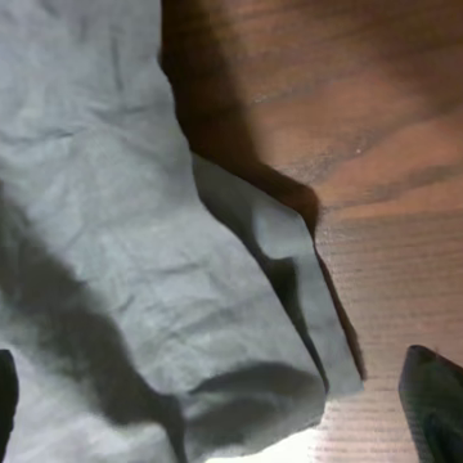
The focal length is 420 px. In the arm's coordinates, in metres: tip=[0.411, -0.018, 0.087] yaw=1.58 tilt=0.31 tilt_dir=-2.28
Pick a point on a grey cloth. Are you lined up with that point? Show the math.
Grey cloth: at (13, 229)
Going straight down, the gripper lands at: (258, 261)
Offset right in the picture ≈ -0.126 m
Offset up in the picture ≈ 0.007 m
Picture right, in the arm's axes = (cos(yaw), sin(yaw)) = (cos(1.58), sin(1.58)) = (-0.009, 1.000)
Picture up, in the arm's axes = (-sin(yaw), cos(yaw)) = (-1.000, -0.009)
Move = offset right × picture right + offset up × picture up = -0.126 × (-0.009, 1.000) + 0.007 × (-1.000, -0.009) = (-0.006, -0.126) m
New position = tip + move = (0.411, -0.018) + (-0.006, -0.126) = (0.405, -0.144) m
Distance to move = √((-0.006)² + (-0.126)²) = 0.126 m
Lined up (within 0.02 m)? 0.126 ≥ 0.02, so no
